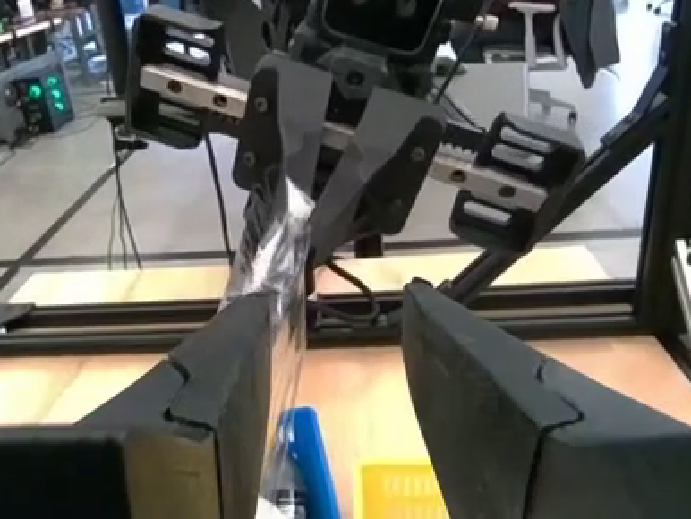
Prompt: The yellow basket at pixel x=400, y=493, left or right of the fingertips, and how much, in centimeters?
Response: Best guess: 7.3cm to the right.

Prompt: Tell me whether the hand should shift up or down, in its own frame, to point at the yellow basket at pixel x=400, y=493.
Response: You'd move down.

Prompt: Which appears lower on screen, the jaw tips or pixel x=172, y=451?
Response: Pixel x=172, y=451 is lower in the frame.

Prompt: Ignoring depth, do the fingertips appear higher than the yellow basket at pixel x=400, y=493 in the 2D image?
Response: Yes.

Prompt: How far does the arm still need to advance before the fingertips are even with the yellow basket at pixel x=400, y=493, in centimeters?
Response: Still 20.8cm.

